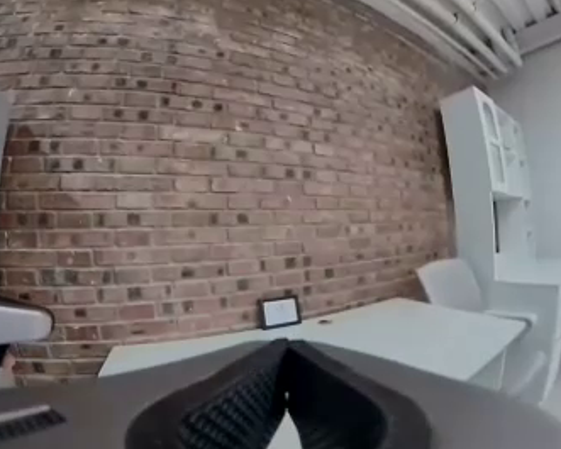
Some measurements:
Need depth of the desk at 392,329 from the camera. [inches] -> Around 31.9 in.
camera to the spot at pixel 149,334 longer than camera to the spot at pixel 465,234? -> No.
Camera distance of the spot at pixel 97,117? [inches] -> Around 28.2 in.
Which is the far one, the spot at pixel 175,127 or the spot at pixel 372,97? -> The spot at pixel 372,97.
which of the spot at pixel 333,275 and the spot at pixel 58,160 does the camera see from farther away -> The spot at pixel 333,275.
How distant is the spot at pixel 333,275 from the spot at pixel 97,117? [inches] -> Around 42.1 in.
